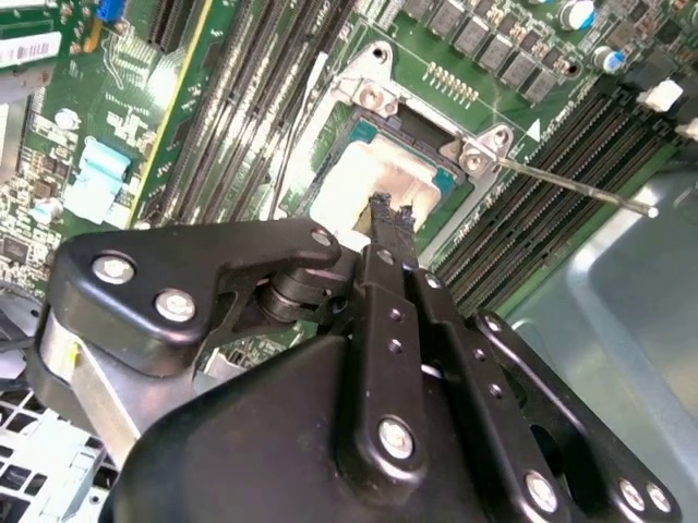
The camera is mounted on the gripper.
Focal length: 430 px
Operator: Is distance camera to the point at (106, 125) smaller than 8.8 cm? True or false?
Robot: False
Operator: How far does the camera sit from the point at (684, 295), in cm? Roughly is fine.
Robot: ~14 cm
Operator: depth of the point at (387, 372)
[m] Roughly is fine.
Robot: ~0.07 m
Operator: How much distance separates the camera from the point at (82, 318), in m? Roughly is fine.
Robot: ~0.07 m
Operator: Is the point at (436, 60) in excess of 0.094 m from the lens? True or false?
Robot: True
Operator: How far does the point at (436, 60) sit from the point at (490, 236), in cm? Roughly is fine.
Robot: ~8 cm
